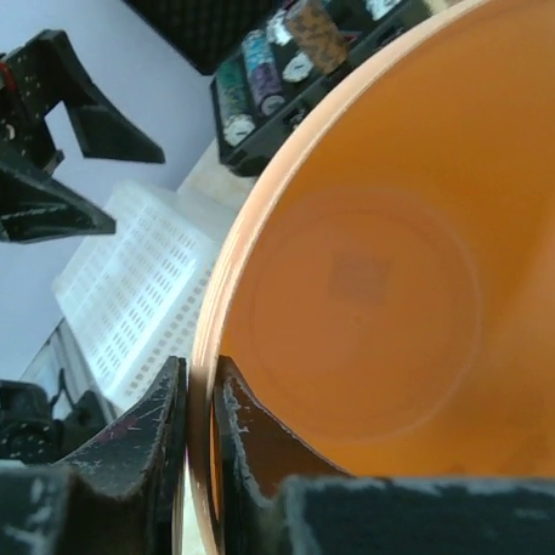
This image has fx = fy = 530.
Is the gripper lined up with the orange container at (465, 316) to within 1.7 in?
no
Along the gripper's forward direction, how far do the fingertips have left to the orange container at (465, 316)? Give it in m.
0.042 m
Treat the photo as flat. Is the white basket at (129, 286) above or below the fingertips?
above
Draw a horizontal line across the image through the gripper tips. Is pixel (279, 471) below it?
yes
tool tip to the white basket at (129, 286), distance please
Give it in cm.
44.3 cm
